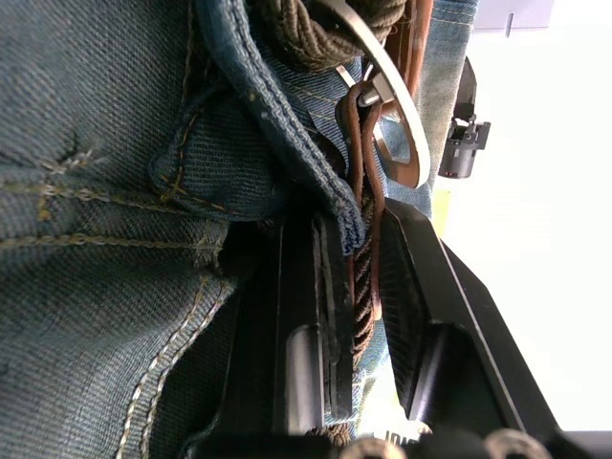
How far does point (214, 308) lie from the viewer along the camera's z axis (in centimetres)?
8.3

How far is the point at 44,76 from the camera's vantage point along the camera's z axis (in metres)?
0.057

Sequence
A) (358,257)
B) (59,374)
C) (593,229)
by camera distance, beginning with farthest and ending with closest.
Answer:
(593,229) > (358,257) > (59,374)

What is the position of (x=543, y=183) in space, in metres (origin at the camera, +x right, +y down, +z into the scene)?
(0.386, -0.068, 0.613)

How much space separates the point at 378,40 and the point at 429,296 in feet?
0.162

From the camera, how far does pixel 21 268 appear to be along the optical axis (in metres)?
0.056

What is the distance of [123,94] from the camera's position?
66 millimetres

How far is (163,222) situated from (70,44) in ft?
0.109

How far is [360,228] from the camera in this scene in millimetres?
81

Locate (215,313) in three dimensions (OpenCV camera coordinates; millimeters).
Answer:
(-22, 21, 89)

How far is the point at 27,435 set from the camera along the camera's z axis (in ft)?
0.189

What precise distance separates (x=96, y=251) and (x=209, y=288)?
25 millimetres

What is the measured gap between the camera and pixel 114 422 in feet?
0.234

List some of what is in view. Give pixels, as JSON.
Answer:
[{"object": "silver buckle", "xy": [397, 115]}]

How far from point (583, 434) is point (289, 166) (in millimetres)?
66

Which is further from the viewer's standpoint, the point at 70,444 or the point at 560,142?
the point at 560,142

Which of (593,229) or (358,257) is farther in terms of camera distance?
(593,229)

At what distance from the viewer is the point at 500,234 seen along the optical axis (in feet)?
2.091
